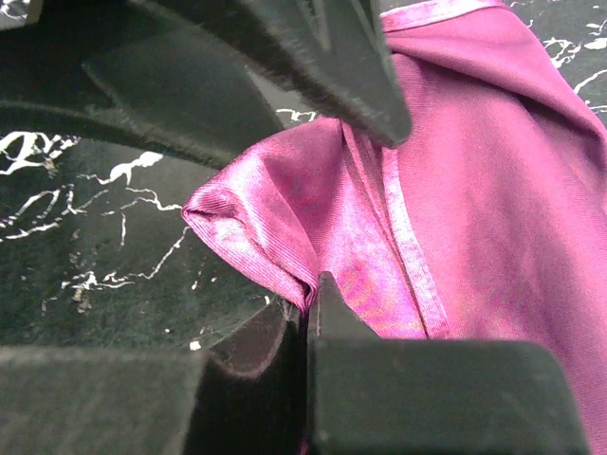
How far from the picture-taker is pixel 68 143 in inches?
8.80

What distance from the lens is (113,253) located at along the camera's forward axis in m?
0.190

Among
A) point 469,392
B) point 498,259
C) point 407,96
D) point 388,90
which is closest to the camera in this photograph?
point 469,392

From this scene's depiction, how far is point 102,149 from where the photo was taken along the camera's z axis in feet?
0.710

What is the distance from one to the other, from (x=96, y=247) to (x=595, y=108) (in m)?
0.227

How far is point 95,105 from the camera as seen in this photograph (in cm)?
10.9

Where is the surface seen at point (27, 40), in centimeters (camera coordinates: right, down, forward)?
(-6.7, -4.5, 10.4)

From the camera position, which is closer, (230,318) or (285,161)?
(285,161)

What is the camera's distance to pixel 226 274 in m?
0.173

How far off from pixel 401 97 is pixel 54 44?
0.296 feet

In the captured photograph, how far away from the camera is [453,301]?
139 millimetres

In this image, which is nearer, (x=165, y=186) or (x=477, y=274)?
(x=477, y=274)

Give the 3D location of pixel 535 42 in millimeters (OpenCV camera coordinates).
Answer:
(90, -72, 153)

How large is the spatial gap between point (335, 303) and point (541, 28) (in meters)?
0.172

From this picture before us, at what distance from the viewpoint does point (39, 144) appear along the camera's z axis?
22.8 cm

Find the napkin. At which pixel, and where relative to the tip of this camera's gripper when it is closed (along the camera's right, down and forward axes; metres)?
(487, 209), offset (0.063, -0.026, -0.008)

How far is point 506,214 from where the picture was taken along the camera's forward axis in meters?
0.137

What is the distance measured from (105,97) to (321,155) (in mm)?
71
